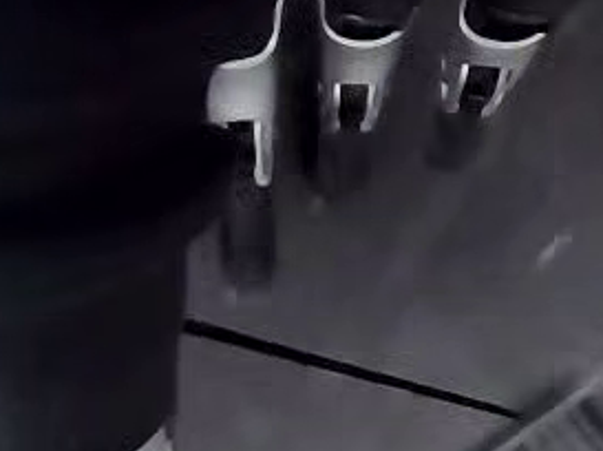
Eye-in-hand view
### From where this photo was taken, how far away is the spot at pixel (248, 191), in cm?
13.2cm

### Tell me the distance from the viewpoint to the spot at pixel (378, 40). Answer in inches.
4.7in

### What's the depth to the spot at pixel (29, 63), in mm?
47mm

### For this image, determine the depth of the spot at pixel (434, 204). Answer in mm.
167mm

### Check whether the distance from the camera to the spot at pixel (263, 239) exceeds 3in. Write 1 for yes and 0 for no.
1

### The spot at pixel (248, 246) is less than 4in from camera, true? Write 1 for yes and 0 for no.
0

